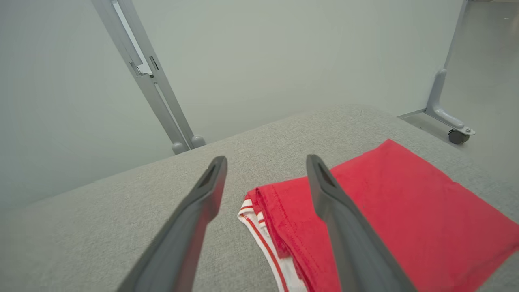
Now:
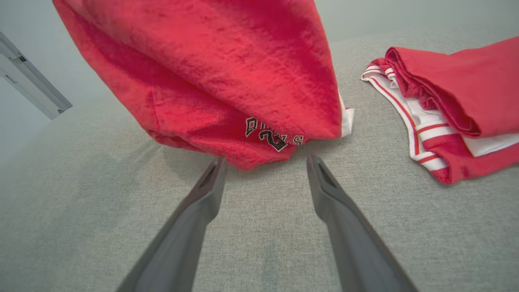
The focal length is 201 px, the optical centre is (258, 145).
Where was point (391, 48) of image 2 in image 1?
[257, 188]
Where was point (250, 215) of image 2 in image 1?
out of view
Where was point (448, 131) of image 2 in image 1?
out of view
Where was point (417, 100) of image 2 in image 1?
[289, 259]
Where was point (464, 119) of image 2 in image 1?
out of view
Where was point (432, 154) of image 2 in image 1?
out of view
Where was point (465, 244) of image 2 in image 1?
out of view
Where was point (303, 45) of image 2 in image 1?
out of view
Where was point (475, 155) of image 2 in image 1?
out of view
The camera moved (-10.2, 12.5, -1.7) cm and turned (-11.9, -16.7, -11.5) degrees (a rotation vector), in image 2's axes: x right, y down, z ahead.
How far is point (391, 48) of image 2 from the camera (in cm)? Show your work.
Same point in image 1: (257, 188)
Lens distortion: small
Corrected for the turn = (257, 188) rotated by (11.9, 16.7, 11.5) degrees = (312, 151)
Disparity in y = 151 - 48 = 103 px
Pixels from centre = 151 - 145 = 6 px
Depth = (focal length * move down - pixels from centre * move ahead) / disparity = (201 * 12.5 - 6 * (-1.7)) / 103 = (2512.5 - (-10.2)) / 103 = 2522.7 / 103 = 24.5 cm
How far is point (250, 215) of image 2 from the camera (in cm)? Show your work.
Same point in image 1: out of view, so can't triangulate
Depth by eye: about 18.0 cm
